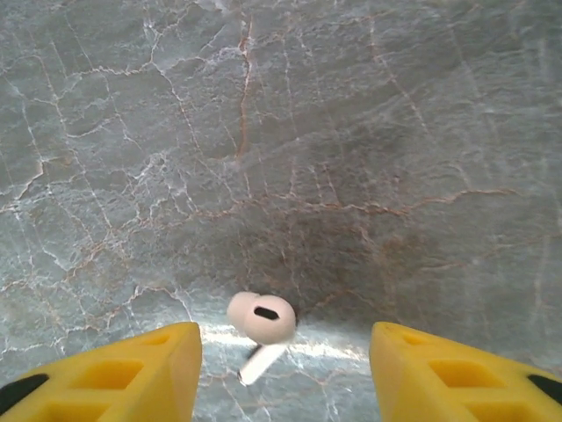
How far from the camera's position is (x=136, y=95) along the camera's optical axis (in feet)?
0.379

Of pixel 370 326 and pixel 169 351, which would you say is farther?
pixel 370 326

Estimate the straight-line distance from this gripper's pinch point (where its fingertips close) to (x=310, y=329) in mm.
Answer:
22

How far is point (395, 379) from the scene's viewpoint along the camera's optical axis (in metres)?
0.074

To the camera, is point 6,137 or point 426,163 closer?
point 426,163

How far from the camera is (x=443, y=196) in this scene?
100mm

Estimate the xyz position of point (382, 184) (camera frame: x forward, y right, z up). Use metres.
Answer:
(0.103, 0.029, 0.007)

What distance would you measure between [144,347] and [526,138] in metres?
0.111

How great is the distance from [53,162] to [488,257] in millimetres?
151

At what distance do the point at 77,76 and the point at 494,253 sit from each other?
0.148 metres

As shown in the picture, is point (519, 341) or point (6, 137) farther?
point (6, 137)

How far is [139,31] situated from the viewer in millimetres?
113

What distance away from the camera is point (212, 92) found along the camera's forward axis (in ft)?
0.362

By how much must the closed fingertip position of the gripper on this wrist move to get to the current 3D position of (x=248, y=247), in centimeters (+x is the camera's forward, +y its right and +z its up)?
(2.1, -1.2, 2.2)

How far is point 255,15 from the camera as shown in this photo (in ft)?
0.343

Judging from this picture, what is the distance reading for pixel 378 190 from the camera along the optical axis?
0.340 feet

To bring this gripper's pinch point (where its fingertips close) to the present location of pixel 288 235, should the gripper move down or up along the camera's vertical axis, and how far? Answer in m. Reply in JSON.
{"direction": "up", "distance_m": 0.026}

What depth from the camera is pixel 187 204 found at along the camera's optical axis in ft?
0.383

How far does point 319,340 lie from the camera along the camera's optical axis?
11.3 centimetres

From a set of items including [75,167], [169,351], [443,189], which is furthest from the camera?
[75,167]

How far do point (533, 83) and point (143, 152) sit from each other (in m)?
0.120

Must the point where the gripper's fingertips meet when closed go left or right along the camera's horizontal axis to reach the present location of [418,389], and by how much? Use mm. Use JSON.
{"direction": "right", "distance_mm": 24}

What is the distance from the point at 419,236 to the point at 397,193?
1.5 centimetres

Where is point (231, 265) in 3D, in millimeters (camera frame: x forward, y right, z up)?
(116, -18, -19)

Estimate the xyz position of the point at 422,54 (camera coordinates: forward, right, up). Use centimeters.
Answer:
(9.7, 3.9, 4.4)

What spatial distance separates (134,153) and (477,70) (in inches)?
4.32

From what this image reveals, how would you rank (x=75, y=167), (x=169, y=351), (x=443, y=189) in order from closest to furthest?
(x=169, y=351)
(x=443, y=189)
(x=75, y=167)
